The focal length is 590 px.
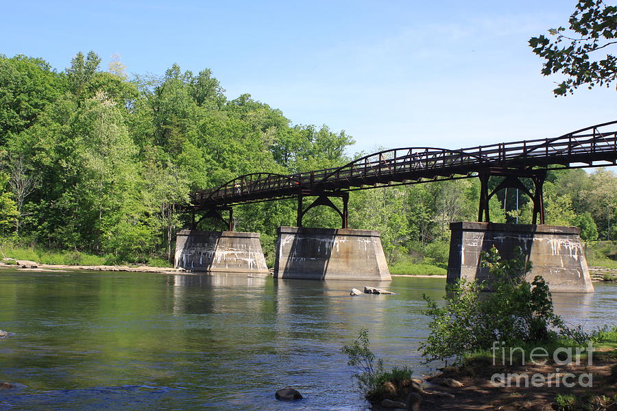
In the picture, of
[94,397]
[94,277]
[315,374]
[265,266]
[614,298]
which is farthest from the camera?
[265,266]

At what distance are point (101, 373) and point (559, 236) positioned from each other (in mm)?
31671

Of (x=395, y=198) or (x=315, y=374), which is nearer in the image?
(x=315, y=374)

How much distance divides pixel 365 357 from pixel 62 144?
53402 millimetres

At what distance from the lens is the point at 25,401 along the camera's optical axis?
32.3 ft

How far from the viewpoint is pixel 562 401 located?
8398 mm

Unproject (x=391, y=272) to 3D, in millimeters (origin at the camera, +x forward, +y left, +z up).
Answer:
(69312, -9726, -7885)

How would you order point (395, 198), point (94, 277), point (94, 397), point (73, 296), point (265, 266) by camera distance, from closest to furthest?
1. point (94, 397)
2. point (73, 296)
3. point (94, 277)
4. point (265, 266)
5. point (395, 198)

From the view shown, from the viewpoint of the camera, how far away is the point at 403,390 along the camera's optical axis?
1035cm

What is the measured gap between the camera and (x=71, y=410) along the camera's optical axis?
946cm

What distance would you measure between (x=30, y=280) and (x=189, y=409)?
96.0 ft

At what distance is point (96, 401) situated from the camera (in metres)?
9.99

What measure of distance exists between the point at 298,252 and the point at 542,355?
38705 mm

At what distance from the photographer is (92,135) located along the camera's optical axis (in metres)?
58.3

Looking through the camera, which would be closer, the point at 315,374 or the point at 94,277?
the point at 315,374

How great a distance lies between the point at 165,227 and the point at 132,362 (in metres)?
51.9

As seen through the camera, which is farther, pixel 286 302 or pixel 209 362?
pixel 286 302

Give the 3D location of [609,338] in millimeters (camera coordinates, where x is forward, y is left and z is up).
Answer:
(13156, -6678, -2955)

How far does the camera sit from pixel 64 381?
442 inches

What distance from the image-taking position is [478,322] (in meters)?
12.9

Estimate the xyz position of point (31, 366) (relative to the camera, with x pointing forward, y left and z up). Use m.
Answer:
(12.38, 5.78, -3.37)

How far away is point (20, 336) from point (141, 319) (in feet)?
16.8

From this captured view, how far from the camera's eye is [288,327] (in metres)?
19.8
